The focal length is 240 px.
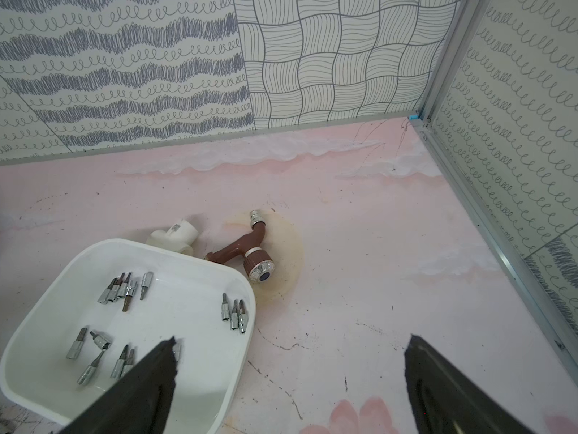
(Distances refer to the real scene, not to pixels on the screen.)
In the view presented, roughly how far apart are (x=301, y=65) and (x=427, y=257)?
15.05 inches

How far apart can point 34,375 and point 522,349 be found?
0.546 m

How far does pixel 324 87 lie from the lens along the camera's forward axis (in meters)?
0.497

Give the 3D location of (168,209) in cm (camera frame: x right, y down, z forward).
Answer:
(-20.9, -1.3, 42.1)

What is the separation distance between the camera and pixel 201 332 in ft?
1.016

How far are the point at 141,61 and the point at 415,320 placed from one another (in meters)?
0.570

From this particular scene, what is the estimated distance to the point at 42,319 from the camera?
0.277 metres

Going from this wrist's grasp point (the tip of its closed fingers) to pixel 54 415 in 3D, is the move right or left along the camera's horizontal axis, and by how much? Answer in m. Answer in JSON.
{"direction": "left", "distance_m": 0.207}

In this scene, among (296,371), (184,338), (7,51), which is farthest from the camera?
(7,51)

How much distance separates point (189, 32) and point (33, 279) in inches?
16.97

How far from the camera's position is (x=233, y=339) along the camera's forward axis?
305mm

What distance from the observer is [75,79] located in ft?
1.389

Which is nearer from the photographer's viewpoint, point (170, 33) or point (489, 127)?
point (170, 33)

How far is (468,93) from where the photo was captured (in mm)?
458

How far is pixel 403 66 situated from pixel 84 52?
58.0 cm

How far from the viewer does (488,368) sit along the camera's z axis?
281 millimetres

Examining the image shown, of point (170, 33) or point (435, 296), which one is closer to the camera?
point (435, 296)

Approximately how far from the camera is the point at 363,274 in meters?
0.346

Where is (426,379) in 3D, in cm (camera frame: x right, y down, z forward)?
(4.6, 5.0, 8.3)

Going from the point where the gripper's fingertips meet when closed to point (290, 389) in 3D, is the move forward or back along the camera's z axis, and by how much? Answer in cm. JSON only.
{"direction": "forward", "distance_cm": 18.2}

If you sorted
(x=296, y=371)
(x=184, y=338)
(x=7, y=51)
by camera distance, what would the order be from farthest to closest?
(x=7, y=51) > (x=184, y=338) > (x=296, y=371)

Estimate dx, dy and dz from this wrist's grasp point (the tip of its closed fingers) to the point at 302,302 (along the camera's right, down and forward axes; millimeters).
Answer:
(19, 58, 232)

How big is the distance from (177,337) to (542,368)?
0.427 m

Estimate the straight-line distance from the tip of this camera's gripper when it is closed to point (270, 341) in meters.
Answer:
0.231

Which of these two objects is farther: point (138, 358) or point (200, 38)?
point (200, 38)

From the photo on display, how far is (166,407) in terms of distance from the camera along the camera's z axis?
0.090 metres

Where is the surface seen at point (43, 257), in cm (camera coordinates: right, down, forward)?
(-38.6, 5.9, 38.0)
